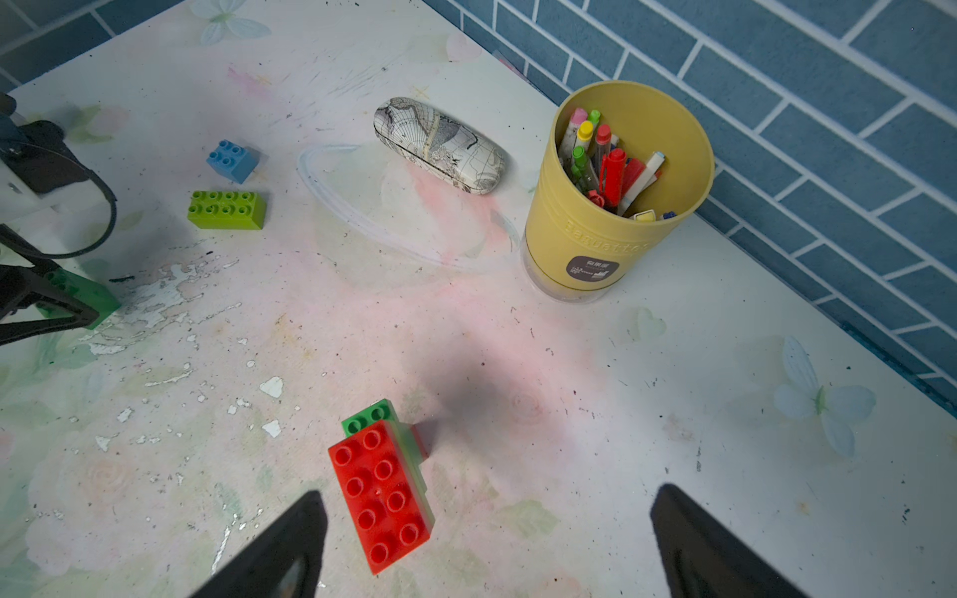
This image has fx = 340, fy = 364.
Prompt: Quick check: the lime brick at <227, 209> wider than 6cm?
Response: No.

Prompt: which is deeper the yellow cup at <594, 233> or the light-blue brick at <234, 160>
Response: The light-blue brick.

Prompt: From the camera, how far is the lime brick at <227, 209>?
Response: 35.7cm.

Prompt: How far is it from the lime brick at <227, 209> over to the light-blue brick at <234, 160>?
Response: 6.1cm.

